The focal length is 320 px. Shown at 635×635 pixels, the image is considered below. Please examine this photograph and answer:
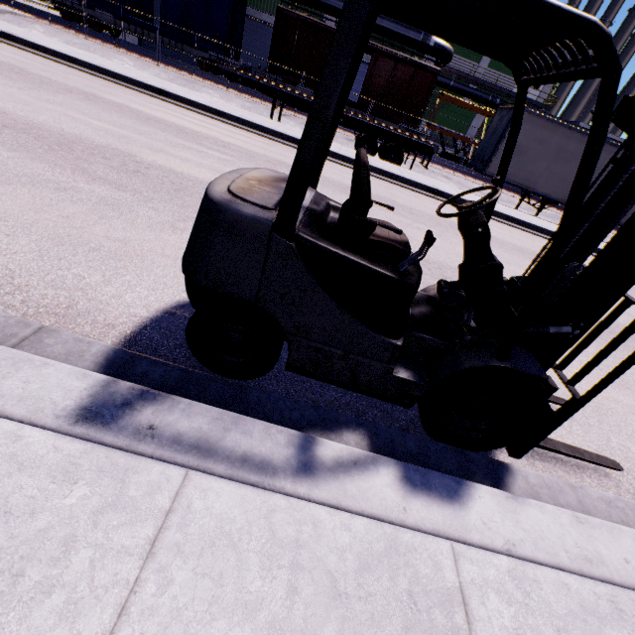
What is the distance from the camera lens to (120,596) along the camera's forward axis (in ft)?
3.35

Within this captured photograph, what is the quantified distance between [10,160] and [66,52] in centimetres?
1121

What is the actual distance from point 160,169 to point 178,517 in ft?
17.8

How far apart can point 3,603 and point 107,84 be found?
1310 centimetres

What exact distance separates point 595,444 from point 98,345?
4057 millimetres

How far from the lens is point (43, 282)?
2.38 meters

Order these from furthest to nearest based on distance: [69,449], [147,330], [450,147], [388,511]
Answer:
[450,147] > [147,330] > [388,511] > [69,449]

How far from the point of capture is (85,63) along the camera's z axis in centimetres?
1042

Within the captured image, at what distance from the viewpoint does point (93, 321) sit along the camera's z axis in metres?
2.23

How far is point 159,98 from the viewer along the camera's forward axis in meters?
10.4

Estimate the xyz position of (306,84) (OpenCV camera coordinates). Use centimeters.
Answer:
(-79, -1601, 2184)

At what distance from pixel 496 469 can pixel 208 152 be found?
756cm

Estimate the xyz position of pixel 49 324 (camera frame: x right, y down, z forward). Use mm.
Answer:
(-1773, 49, 2098)

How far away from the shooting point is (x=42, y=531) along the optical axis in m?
1.09

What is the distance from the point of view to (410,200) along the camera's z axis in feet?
31.1

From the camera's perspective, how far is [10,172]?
3576 mm

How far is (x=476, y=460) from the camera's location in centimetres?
218

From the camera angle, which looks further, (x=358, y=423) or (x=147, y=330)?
(x=147, y=330)

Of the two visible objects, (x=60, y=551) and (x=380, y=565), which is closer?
(x=60, y=551)

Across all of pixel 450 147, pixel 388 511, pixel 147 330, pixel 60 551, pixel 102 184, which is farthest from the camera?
pixel 450 147

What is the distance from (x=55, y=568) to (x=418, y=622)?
129cm

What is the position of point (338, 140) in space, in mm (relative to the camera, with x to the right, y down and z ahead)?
(1207, -10023, 17969)

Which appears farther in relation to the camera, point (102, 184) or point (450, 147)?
point (450, 147)
